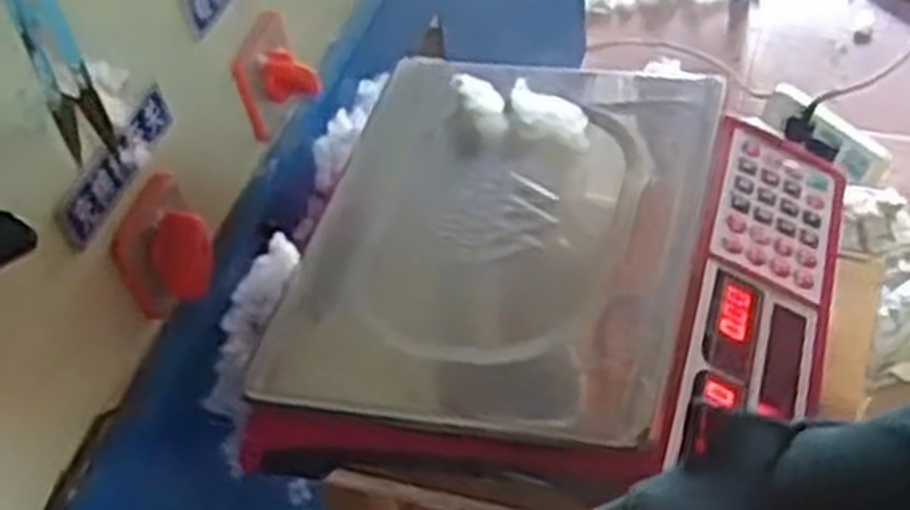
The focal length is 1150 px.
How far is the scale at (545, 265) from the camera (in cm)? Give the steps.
Edge pixels: (248, 364), (829, 364)
Physical span ~ 35.9 cm
Span in the image = 829 - 248 = 581 px
Distance from the camera = focal length * physical span / span in the image = 1150 * 35.9 / 581 = 71.1 cm
